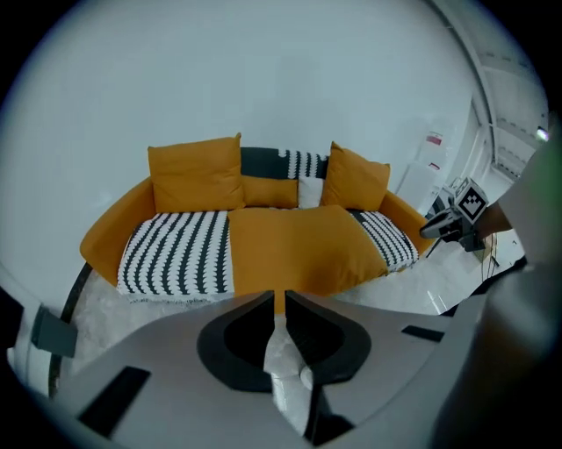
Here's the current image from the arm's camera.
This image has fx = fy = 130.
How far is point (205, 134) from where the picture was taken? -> Looks like 61 centimeters.
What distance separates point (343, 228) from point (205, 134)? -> It's about 85 centimeters.
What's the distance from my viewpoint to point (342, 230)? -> The depth is 43 centimeters.
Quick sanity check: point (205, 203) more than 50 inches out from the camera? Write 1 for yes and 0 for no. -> 0
